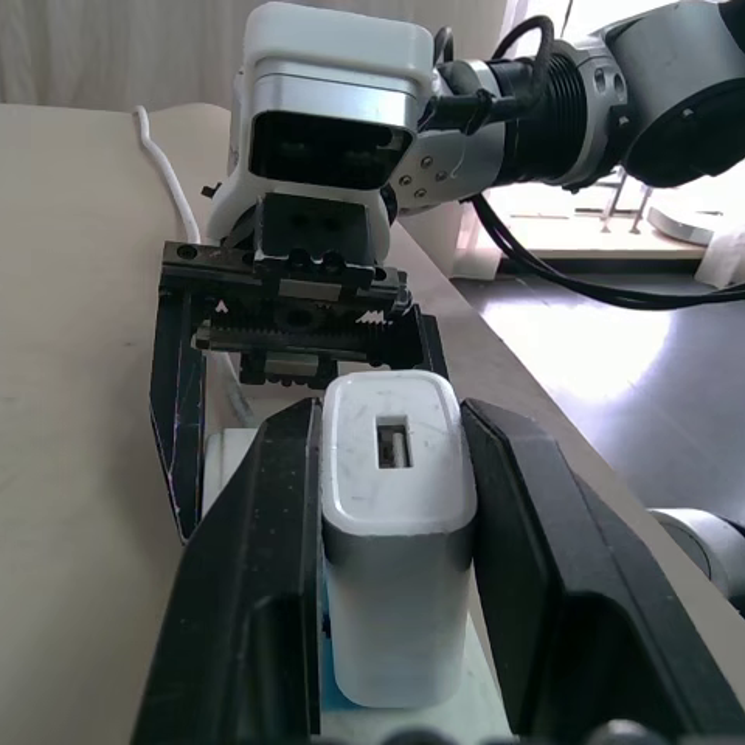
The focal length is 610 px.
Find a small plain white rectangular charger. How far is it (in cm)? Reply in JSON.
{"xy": [395, 536], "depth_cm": 8.1}
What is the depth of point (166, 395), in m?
0.163
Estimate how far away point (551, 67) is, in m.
0.266
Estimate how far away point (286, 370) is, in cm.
20.7
